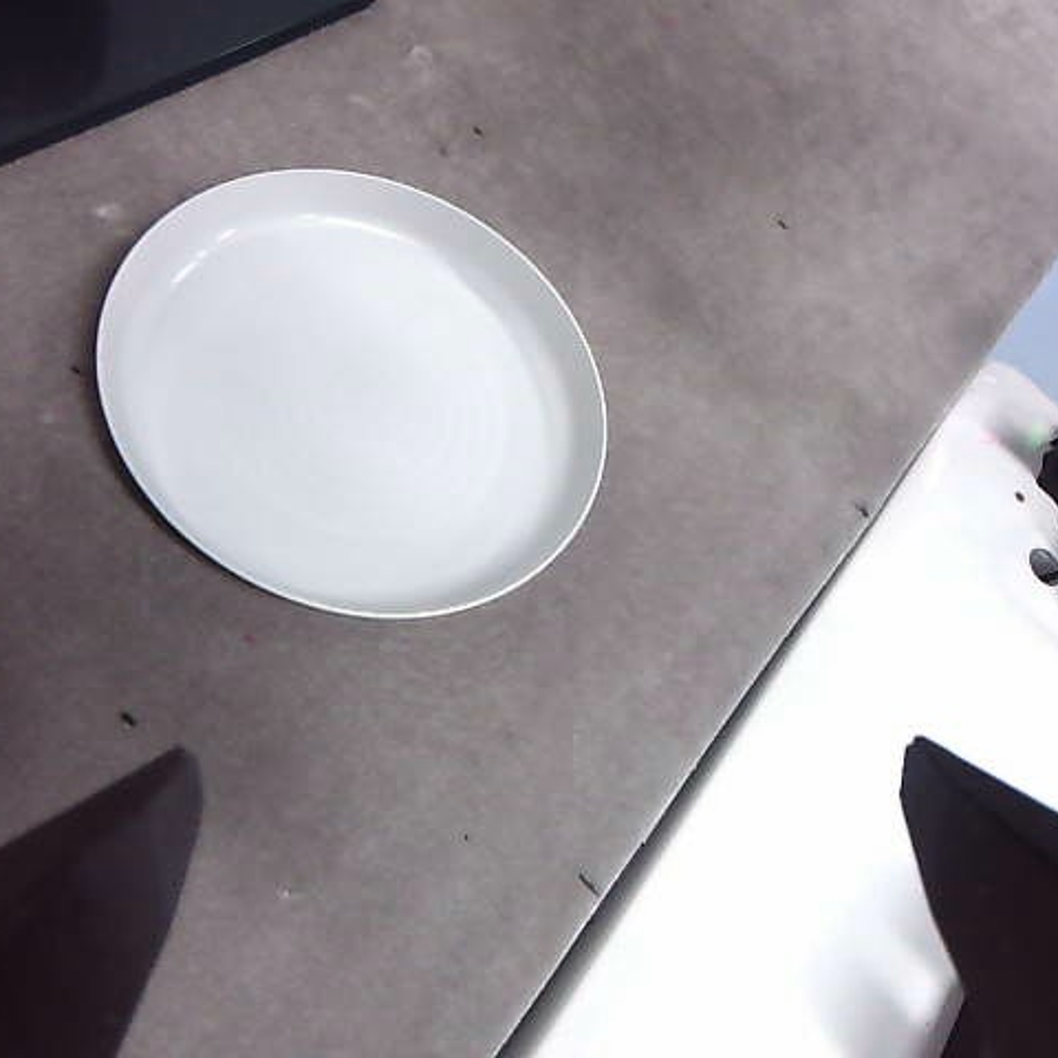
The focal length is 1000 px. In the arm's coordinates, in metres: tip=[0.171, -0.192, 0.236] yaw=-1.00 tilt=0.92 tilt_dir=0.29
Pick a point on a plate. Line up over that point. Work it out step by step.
Plate: at (351, 386)
Spot straight below the gripper: (318, 966)
Error right in the image ≈ -0.012 m (measured parallel to the ground, though from here the point appears right of the landing spot)
Error up in the image ≈ 0.202 m
Image right, in the arm's axes = (cos(yaw), sin(yaw)) = (cos(-1.00), sin(-1.00)) = (0.540, -0.841)
Image up, in the arm's axes = (-sin(yaw), cos(yaw)) = (0.841, 0.540)
Move = error right × image right + error up × image up = -0.012 × (0.540, -0.841) + 0.202 × (0.841, 0.540) = (0.163, 0.119) m
New position = tip + move = (0.171, -0.192) + (0.163, 0.119) = (0.334, -0.073) m
Distance to move = √(0.163² + 0.119²) = 0.202 m
Lined up already (within 0.02 m)? 0.202 ≥ 0.02, so no
